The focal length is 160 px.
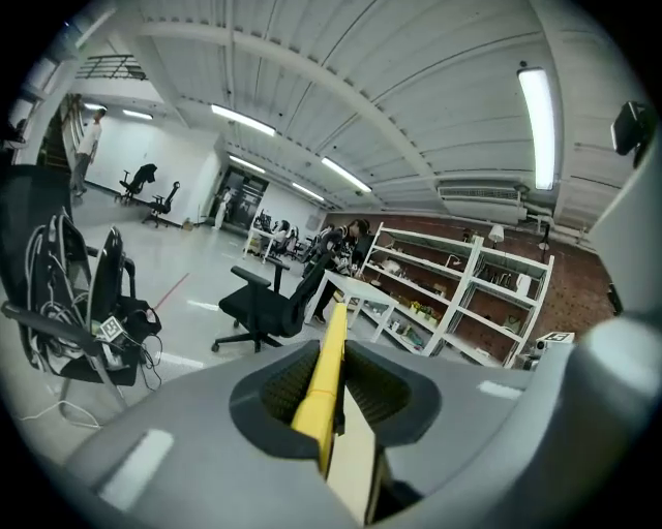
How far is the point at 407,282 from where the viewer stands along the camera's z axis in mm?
2393

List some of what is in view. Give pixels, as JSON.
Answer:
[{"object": "utility knife", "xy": [328, 356]}]

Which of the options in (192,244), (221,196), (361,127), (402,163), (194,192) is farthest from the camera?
(221,196)

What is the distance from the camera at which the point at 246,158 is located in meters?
4.00

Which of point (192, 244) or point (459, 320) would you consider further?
point (192, 244)

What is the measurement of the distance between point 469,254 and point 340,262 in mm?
2066

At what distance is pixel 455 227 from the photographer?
8.022 ft

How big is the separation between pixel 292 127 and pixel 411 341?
14.062ft

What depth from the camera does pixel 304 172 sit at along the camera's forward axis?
14.246ft

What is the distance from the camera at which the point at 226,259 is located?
279.3 centimetres

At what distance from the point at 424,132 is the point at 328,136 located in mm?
1646

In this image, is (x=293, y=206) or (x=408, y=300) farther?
(x=293, y=206)

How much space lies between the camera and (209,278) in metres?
1.85

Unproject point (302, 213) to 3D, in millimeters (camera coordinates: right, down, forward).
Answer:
(-944, -1813, 5378)

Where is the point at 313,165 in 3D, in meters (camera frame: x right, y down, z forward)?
(-0.399, -2.596, 3.716)

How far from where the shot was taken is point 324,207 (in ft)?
18.12

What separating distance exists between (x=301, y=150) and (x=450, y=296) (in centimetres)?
412.9

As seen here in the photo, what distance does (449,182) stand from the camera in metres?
2.04
